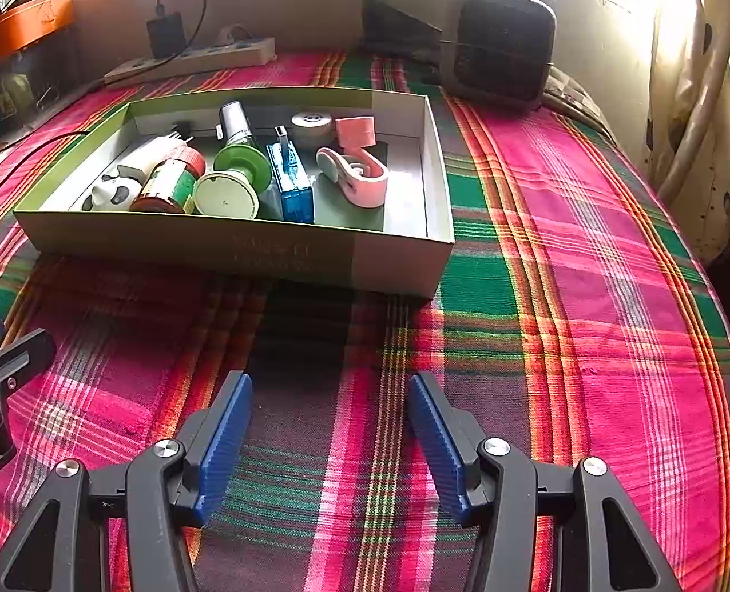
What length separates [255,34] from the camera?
1.343ft

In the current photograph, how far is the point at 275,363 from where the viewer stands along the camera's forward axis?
0.425 feet

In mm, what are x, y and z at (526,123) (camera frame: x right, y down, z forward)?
(169, -173, 302)

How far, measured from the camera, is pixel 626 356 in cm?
14.1

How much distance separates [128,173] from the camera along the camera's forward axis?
173mm

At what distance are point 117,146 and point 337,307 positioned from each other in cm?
23.2

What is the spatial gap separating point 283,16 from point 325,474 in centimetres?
56.3

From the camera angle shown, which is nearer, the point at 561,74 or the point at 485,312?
the point at 485,312

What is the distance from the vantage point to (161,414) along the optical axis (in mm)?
111

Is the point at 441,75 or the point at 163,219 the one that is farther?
the point at 441,75

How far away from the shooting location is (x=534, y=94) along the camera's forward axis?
29.0 centimetres

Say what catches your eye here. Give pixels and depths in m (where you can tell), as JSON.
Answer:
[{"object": "pink clip", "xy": [356, 171], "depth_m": 0.178}, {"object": "blue case", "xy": [293, 179], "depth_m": 0.161}, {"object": "curtain", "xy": [702, 79]}, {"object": "dark heater", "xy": [502, 45], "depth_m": 0.259}, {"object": "shallow green cardboard box", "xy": [238, 245], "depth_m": 0.135}, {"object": "red-capped bottle", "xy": [170, 182], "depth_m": 0.145}]

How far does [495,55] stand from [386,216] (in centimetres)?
24.3

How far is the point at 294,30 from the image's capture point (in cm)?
41.0

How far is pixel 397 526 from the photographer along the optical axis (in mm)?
97

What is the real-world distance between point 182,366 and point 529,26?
38.8cm

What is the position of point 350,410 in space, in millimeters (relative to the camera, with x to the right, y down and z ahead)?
(-4, 41, 121)

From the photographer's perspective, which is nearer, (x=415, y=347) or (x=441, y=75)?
(x=415, y=347)
